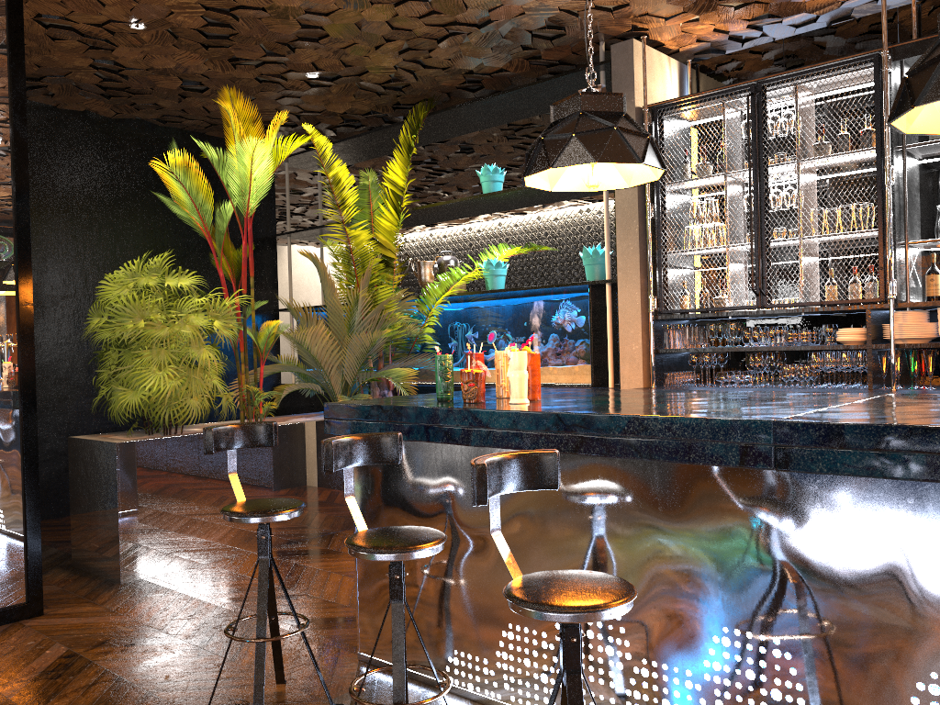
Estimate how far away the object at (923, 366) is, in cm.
484.1
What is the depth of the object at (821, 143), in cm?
530.2
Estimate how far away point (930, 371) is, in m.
4.715
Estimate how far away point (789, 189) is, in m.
5.325
